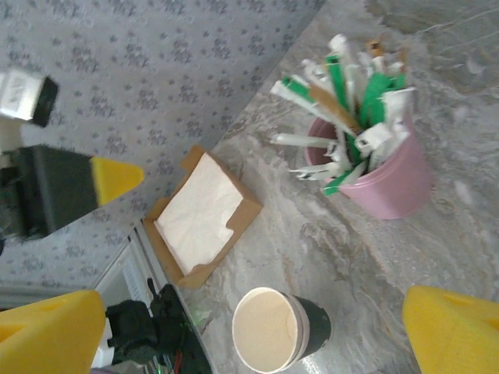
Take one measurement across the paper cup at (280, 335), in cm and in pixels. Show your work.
Real span ≈ 10.9 cm
Endpoints: (233, 320), (319, 348)
Span in pixels = √((319 − 233)² + (348 − 320)²) = 90 px
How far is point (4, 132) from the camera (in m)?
0.229
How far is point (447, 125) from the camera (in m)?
0.408
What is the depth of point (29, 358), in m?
0.065
